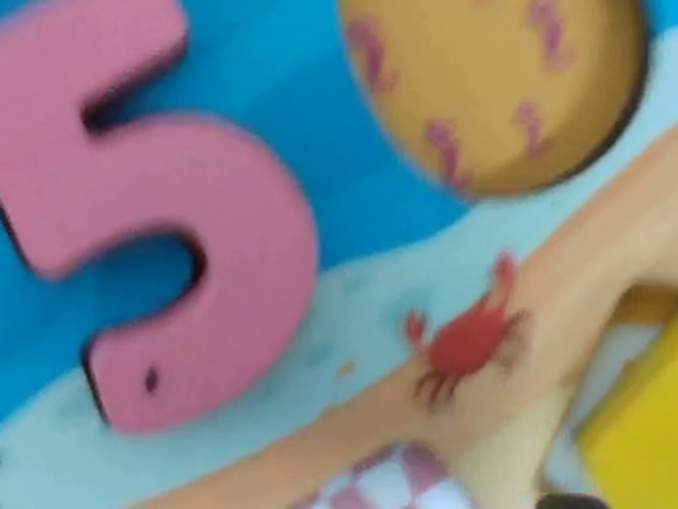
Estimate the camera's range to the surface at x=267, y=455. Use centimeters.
12.5
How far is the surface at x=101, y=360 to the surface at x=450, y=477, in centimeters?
4.1
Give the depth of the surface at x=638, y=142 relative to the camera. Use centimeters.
12.5
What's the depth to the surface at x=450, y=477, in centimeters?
13.2
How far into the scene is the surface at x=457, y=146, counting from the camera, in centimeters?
12.6
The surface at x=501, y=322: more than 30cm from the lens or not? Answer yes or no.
No
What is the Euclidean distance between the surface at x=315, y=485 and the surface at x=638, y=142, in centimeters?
4.9
